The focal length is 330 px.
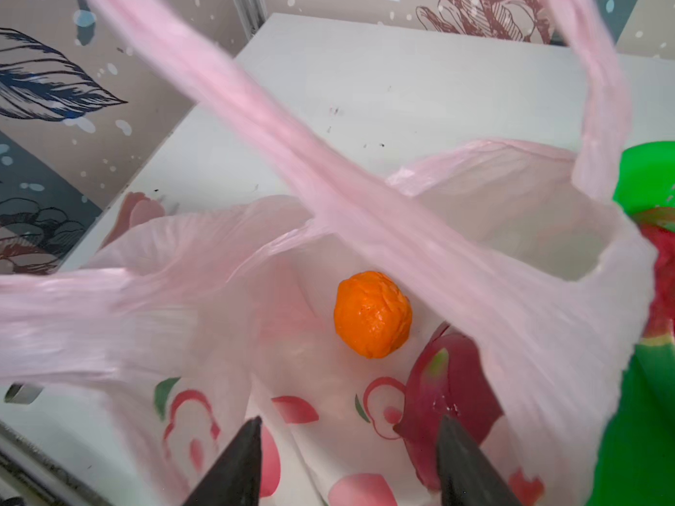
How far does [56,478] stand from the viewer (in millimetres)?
320

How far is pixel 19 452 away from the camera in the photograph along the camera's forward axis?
0.341m

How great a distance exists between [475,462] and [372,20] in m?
0.681

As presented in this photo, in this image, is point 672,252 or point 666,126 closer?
point 672,252

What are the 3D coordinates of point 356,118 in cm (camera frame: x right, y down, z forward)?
(2.9, -18.4, 47.4)

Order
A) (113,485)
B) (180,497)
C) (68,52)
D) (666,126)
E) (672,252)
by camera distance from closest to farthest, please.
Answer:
(180,497), (672,252), (113,485), (666,126), (68,52)

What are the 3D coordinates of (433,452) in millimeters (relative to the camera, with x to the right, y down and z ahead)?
(63, 122, 213)

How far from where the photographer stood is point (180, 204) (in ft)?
1.473

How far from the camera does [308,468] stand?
0.283 metres

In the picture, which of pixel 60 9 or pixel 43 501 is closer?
pixel 43 501

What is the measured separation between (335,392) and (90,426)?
0.243 meters

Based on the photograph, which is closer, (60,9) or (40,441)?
(40,441)

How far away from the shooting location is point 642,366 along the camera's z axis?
0.249m

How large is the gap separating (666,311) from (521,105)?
311mm

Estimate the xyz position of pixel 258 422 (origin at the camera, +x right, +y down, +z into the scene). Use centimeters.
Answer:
(-2.1, 4.3, 9.1)

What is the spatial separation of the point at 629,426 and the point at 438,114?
1.260ft

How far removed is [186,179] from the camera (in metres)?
0.470

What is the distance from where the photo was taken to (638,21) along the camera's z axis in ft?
1.418

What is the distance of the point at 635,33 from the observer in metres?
0.443

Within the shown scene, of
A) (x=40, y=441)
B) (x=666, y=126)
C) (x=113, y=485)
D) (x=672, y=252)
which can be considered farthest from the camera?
(x=666, y=126)

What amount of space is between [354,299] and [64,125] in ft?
1.537

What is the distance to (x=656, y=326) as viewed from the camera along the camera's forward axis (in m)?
0.235

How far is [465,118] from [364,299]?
31.3cm
